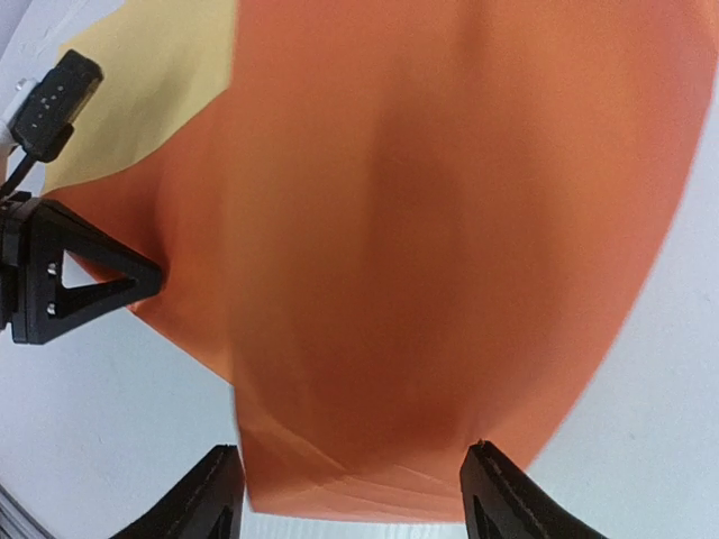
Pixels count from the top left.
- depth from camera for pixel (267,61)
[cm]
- 20.7 cm
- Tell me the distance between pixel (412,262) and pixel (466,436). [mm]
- 81 mm
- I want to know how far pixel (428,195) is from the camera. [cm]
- 17.2 cm
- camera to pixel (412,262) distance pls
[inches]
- 6.6 in
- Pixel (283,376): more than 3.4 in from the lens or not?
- yes
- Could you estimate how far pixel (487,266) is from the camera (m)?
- 0.162 m
